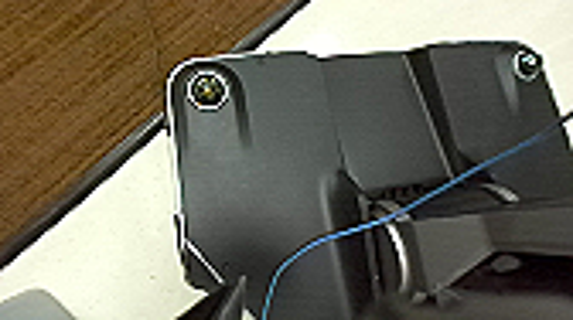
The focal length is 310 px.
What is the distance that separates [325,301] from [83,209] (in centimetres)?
52.7

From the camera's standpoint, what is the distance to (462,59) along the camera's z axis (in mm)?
531

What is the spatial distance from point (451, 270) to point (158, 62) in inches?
26.53

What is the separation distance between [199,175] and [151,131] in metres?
0.33

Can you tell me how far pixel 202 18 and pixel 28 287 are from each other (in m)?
0.66

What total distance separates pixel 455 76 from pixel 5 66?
85.9cm

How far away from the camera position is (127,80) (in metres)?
0.67

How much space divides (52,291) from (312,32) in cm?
79.2

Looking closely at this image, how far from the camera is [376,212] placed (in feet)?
1.19

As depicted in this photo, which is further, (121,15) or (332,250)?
(121,15)

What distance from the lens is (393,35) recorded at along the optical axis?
81.7cm

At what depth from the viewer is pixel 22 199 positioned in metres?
0.61

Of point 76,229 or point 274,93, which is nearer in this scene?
point 274,93

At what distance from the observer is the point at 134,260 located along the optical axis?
633 millimetres

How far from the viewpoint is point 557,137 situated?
0.54 m

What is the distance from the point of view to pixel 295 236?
39.5 centimetres

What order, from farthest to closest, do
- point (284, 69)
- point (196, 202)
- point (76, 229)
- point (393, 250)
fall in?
point (76, 229) → point (284, 69) → point (196, 202) → point (393, 250)

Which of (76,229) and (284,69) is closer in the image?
(284,69)

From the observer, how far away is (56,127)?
2.075ft

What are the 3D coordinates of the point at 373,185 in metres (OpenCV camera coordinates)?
(0.135, 0.039, 0.479)

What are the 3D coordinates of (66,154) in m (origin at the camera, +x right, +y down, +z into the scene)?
(-0.450, -0.011, 0.632)

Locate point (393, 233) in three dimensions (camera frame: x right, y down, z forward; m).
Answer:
(0.116, 0.079, 0.334)

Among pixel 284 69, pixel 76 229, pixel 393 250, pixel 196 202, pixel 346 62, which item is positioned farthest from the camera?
pixel 76 229
